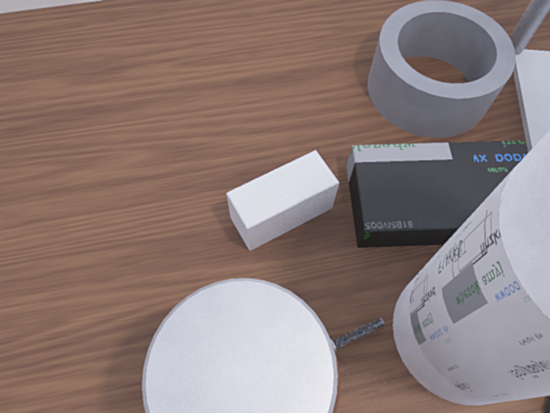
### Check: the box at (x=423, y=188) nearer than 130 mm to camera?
No

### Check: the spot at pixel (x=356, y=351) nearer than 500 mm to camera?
Yes

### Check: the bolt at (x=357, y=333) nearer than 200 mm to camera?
No

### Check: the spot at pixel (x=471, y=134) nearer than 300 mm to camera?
No

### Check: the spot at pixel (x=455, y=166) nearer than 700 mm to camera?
Yes

